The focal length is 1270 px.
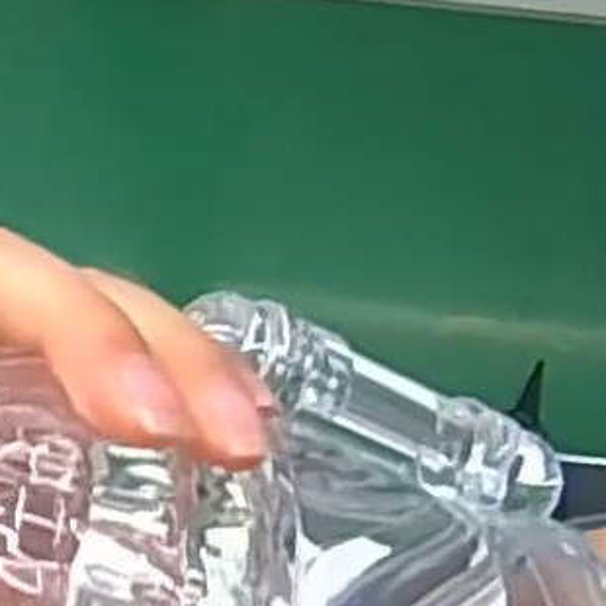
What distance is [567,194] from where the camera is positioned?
1.389 meters

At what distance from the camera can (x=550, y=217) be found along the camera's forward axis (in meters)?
1.450

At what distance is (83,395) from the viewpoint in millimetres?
181

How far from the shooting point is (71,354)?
7.22 inches

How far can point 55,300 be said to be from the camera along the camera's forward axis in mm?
189

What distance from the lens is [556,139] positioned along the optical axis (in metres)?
1.267

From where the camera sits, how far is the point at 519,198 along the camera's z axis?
1.419 metres
